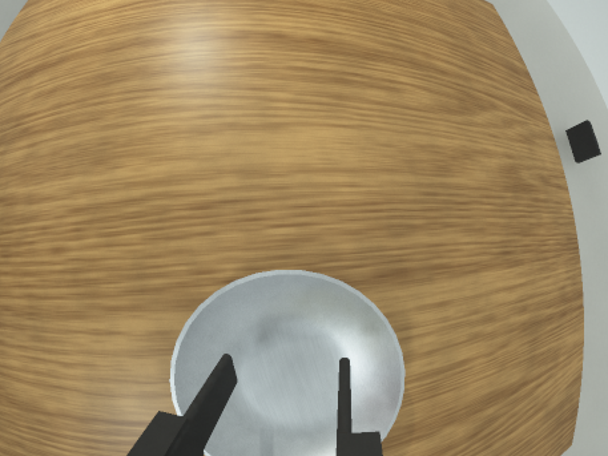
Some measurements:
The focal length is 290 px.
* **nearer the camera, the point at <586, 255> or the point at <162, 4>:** the point at <162, 4>
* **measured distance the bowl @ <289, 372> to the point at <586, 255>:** 242.9 cm
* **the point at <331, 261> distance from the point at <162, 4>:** 35.1 cm
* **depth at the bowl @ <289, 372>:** 19.5 cm
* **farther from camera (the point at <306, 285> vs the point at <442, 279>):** the point at <442, 279>
